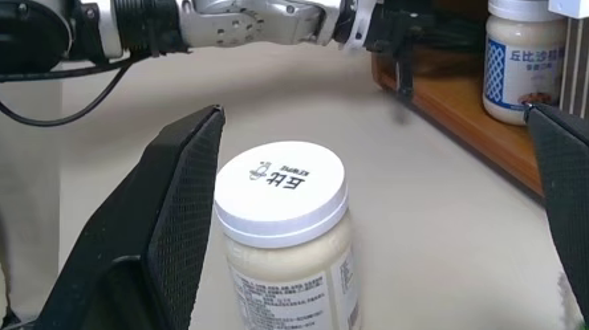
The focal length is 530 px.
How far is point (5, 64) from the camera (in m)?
0.310
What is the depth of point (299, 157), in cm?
22.7
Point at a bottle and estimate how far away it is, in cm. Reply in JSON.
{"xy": [281, 192], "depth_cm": 20.7}
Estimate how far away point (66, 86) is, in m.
0.512
